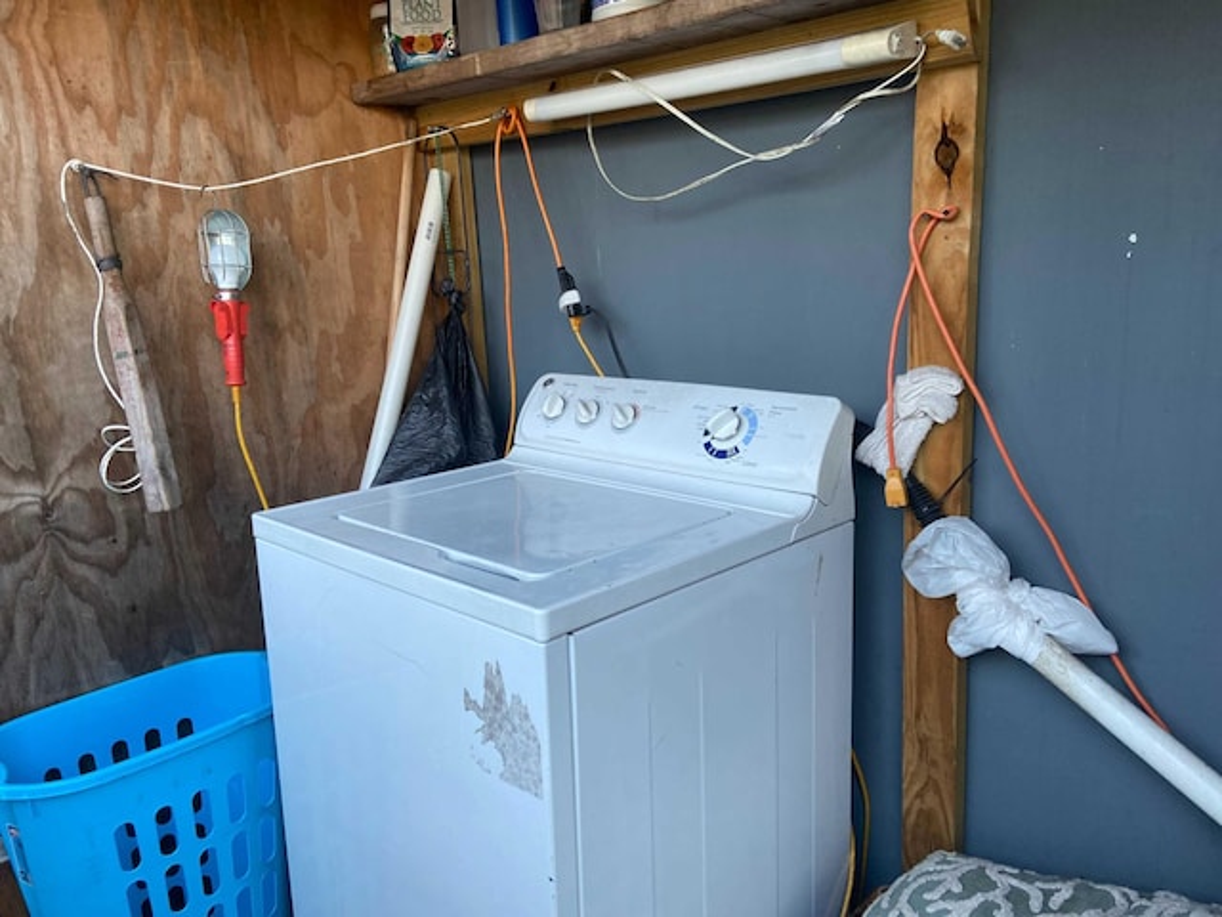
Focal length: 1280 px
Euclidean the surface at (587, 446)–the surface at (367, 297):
0.6 meters.
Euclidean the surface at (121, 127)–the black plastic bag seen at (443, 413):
0.7 meters.
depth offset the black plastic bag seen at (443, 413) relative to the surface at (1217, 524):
0.6 meters.
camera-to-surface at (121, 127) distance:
1.9 meters.
